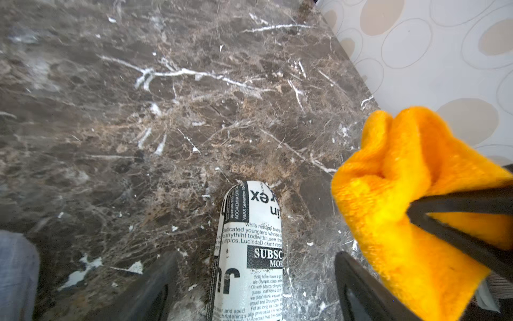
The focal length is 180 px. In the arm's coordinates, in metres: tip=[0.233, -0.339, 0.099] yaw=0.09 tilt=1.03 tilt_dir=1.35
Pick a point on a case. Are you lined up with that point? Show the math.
Case: at (250, 249)
Where the gripper would land if lowered straight down: (219, 261)
Offset right in the picture: about 0.022 m
Offset up in the picture: about 0.008 m
Picture right, in the arm's axes = (cos(yaw), sin(yaw)) = (cos(0.09), sin(0.09)) = (0.996, 0.090)
Picture up, in the arm's axes = (-sin(yaw), cos(yaw)) = (-0.090, 0.996)
Move = offset right * picture right + offset up * picture up = 0.022 * (0.996, 0.090) + 0.008 * (-0.090, 0.996) = (0.021, 0.010) m
New position = tip + move = (0.233, -0.339) + (0.021, 0.010) = (0.254, -0.329) m
Distance to move = sqrt(0.021^2 + 0.010^2) = 0.023 m
Lined up (within 0.02 m)? 0.023 >= 0.02, so no
